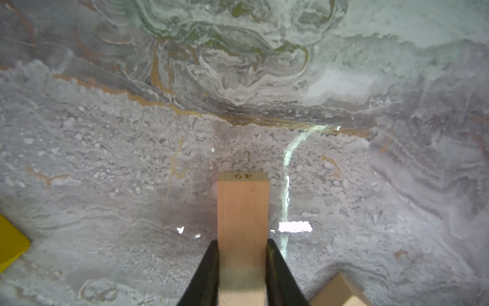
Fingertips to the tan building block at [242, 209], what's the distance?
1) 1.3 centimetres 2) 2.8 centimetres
2
